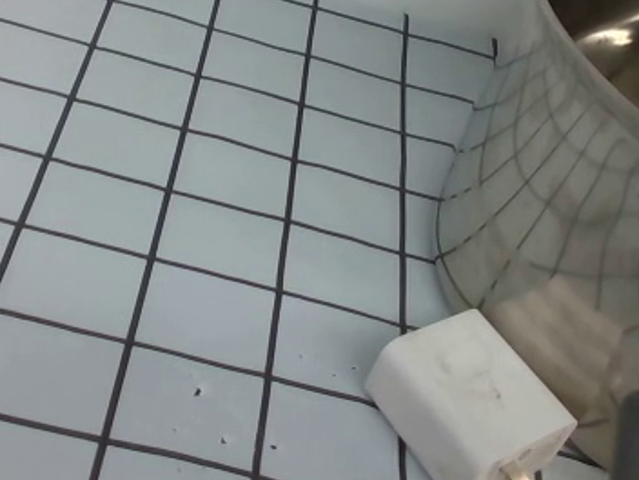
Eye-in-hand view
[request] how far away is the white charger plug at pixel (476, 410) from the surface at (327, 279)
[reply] 3.6 inches.
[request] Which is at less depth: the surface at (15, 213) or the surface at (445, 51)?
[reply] The surface at (15, 213).
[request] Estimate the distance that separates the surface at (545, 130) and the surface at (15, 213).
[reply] 7.5 inches.
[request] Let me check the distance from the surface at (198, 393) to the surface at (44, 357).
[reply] 2.0 inches.
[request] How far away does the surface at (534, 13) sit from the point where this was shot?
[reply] 14.0 inches.
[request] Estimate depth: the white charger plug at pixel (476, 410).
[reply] 13.8 inches.
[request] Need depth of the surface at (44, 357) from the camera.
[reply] 14.0 inches.
